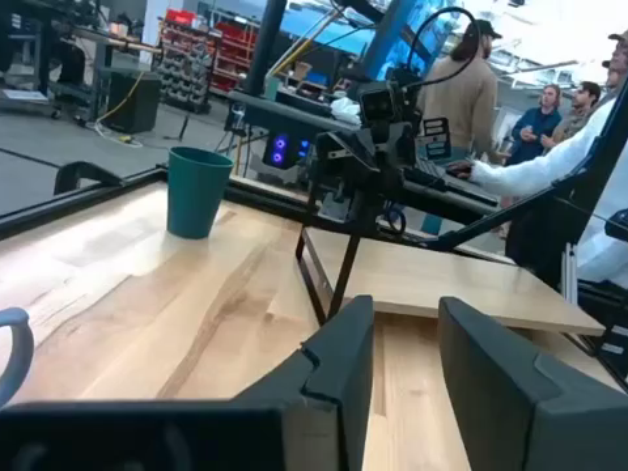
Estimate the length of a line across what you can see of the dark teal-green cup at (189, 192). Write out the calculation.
True size ≈ 6.5 cm
Edges: (167, 192), (222, 193)
Apparent size = √((222 − 167)² + (193 − 192)²) = 55 px
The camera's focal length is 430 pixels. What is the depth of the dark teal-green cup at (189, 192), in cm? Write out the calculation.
Depth = focal length × true size ÷ apparent size = 430 × 6.5 ÷ 55 = 50.8 cm
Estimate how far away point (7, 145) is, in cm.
219.6
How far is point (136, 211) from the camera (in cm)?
54.1
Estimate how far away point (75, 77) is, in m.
3.24
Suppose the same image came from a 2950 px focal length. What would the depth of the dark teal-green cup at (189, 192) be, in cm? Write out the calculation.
Depth = focal length × true size ÷ apparent size = 2950 × 6.5 ÷ 55 = 348.6 cm
